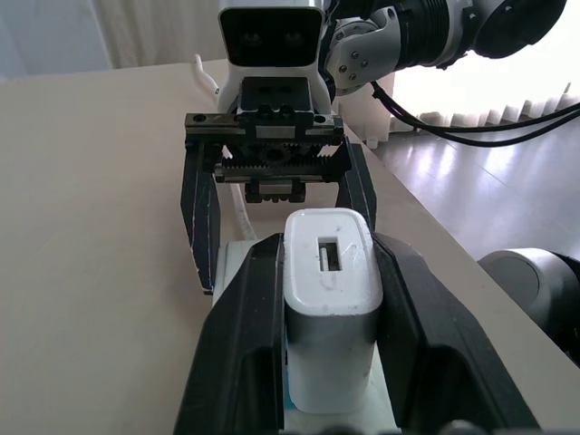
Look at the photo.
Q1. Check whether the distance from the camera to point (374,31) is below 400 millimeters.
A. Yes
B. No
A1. A

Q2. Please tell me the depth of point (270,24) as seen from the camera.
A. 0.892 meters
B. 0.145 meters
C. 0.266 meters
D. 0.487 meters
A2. B

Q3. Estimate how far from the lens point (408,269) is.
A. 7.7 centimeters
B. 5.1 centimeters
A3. A

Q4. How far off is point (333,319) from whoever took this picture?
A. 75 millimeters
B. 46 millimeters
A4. A

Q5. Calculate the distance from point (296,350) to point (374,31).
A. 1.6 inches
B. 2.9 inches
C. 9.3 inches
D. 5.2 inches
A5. C

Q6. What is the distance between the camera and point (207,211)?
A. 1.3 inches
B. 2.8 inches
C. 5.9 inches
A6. C

